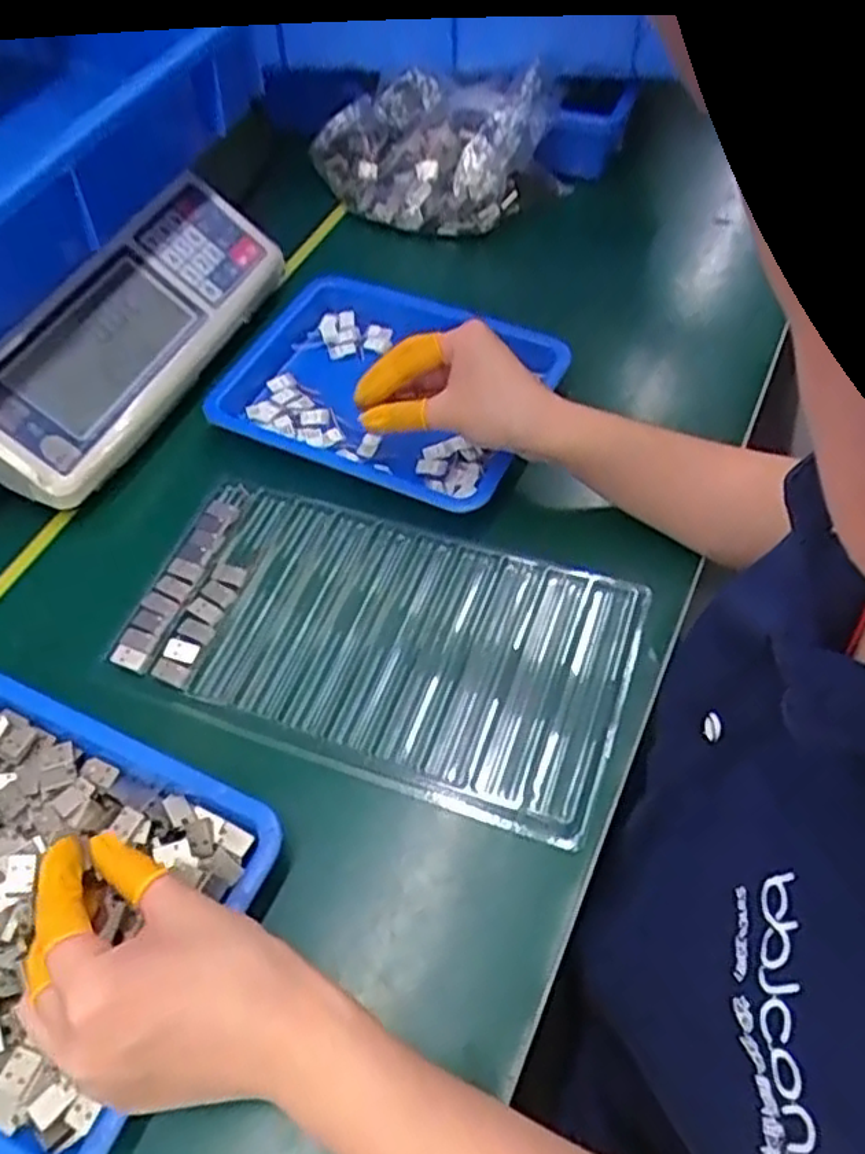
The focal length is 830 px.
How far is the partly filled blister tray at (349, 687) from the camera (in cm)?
48.5
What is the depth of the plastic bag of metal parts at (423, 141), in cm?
67.7
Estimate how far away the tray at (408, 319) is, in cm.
59.2
